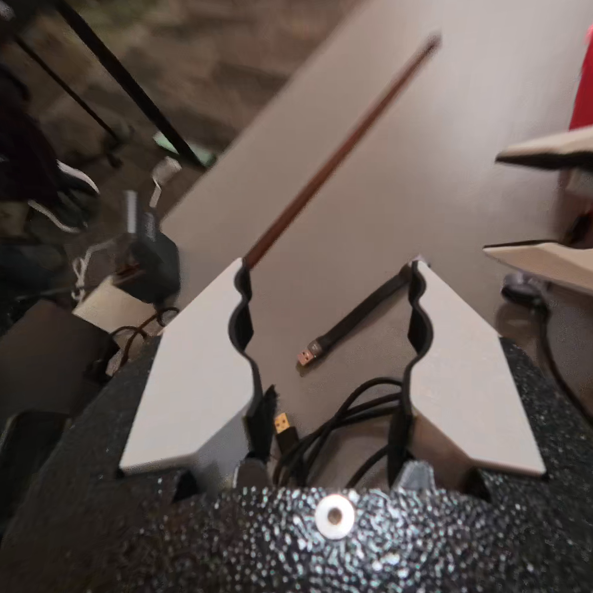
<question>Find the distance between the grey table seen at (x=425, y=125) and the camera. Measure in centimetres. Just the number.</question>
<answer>34.3</answer>
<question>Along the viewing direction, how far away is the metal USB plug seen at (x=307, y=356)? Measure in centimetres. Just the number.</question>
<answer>27.5</answer>
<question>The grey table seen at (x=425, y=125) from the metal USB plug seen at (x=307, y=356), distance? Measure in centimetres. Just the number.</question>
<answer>28.5</answer>
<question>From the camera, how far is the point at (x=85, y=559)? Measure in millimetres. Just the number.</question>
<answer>52</answer>
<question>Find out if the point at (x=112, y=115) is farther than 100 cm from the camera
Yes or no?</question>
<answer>yes</answer>
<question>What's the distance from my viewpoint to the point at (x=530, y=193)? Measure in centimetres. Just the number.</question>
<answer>26.2</answer>
